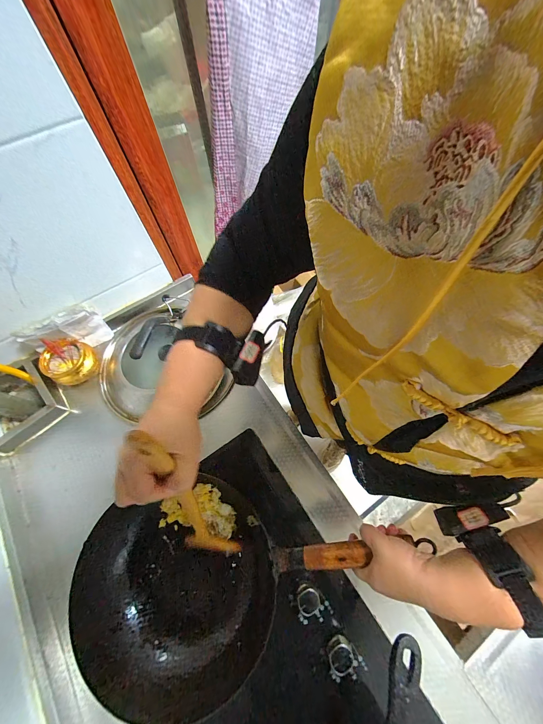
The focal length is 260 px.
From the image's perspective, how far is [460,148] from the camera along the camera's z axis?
123 mm

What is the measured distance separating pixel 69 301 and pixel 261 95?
62.8 cm

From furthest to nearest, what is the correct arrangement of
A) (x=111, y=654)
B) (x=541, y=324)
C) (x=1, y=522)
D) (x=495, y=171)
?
(x=1, y=522), (x=111, y=654), (x=541, y=324), (x=495, y=171)

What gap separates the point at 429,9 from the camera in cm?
10.7

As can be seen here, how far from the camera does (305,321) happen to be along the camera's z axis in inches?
16.30

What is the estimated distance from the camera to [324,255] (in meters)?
0.173

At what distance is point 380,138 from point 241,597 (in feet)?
1.957

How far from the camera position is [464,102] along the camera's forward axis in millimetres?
116

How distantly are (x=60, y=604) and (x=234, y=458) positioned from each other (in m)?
0.421

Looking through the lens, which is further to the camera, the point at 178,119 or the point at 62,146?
the point at 178,119

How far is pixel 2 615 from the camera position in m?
0.446

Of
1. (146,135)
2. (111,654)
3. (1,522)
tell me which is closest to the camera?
(111,654)

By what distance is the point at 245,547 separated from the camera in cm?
47.9

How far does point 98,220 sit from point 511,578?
2.603 feet

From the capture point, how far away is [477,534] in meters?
0.294

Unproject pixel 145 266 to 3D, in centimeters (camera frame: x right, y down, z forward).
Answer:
(-31.6, -23.9, 65.2)

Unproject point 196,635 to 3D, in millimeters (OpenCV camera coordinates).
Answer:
(-119, 431, 410)

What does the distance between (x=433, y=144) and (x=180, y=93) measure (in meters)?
2.283

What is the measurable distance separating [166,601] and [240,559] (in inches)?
5.30

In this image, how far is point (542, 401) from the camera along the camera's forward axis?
155mm

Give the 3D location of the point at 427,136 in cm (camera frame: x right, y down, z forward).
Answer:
(7.6, -10.9, 12.6)

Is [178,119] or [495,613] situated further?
[178,119]
